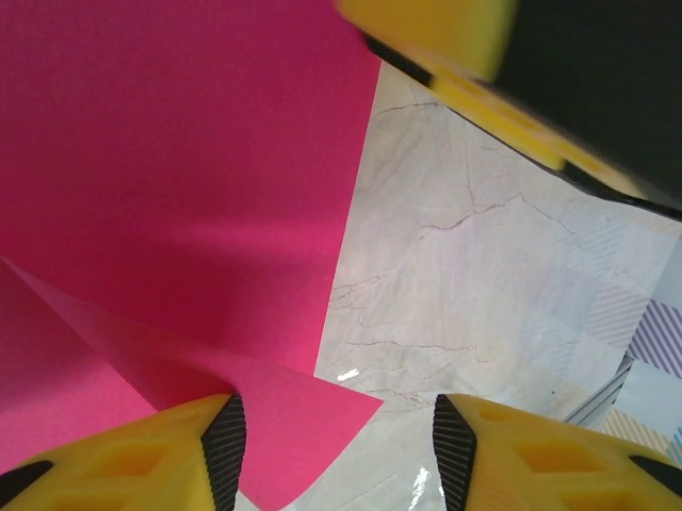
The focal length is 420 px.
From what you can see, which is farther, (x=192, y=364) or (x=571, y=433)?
(x=192, y=364)

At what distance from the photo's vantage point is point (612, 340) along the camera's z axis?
17.61 inches

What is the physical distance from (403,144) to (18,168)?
4.03 inches

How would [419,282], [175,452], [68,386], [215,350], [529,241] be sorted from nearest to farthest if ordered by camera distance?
1. [175,452]
2. [68,386]
3. [215,350]
4. [419,282]
5. [529,241]

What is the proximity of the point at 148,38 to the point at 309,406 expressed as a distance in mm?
119

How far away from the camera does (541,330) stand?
29.1cm

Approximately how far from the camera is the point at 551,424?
0.072 meters

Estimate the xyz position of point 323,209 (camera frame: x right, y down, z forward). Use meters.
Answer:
(-0.003, -0.014, 0.125)

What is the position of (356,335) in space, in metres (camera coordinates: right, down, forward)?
(0.008, 0.030, 0.159)

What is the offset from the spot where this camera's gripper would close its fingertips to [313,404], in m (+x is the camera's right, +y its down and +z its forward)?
(-0.008, 0.017, 0.056)

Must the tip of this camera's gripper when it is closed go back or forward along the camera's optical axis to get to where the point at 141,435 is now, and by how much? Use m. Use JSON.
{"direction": "back", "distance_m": 0.022}

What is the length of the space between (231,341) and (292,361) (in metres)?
0.027

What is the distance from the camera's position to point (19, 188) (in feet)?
0.253

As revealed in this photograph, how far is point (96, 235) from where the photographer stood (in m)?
0.088

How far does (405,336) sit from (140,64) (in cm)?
14.1

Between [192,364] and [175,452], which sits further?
[192,364]

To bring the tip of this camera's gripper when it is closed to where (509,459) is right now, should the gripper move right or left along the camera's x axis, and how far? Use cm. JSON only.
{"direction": "right", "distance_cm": 2.6}

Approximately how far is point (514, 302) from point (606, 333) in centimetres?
25.6

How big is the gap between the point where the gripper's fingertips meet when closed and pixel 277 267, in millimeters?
47

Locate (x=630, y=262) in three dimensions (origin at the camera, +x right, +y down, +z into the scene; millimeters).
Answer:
(268, 5, 375)

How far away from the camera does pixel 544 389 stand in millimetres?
350

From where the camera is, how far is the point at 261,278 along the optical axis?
0.120 m

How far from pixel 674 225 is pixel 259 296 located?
19.14 inches

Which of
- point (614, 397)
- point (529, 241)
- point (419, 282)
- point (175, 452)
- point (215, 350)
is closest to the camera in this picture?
point (175, 452)

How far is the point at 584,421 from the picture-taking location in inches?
20.39

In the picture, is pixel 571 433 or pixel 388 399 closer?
pixel 571 433

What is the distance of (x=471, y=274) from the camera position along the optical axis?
19.7 centimetres
